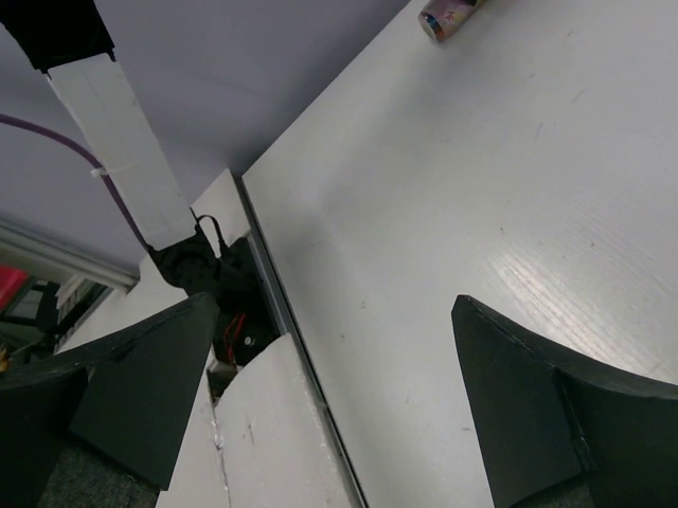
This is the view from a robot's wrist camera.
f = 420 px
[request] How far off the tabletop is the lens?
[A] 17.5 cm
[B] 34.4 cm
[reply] [B] 34.4 cm
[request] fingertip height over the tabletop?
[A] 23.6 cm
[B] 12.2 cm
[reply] [A] 23.6 cm
